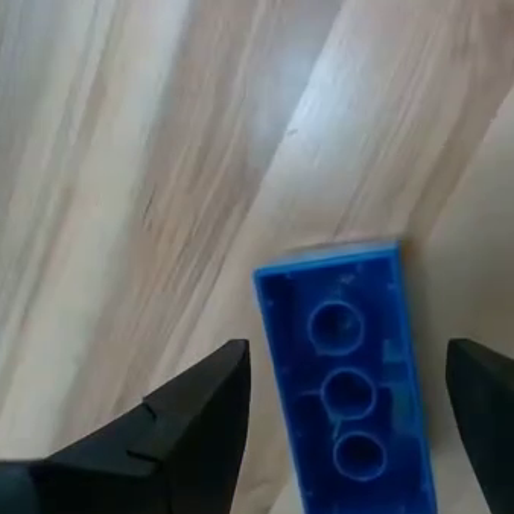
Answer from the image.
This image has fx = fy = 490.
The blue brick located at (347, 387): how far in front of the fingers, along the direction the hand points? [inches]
0.4

